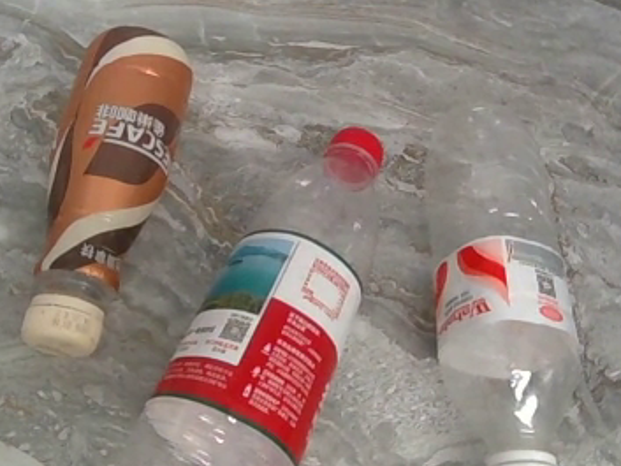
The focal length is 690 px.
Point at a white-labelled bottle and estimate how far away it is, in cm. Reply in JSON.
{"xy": [511, 370], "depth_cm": 32.3}
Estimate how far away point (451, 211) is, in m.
0.38
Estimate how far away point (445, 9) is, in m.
0.58
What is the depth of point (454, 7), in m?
0.59
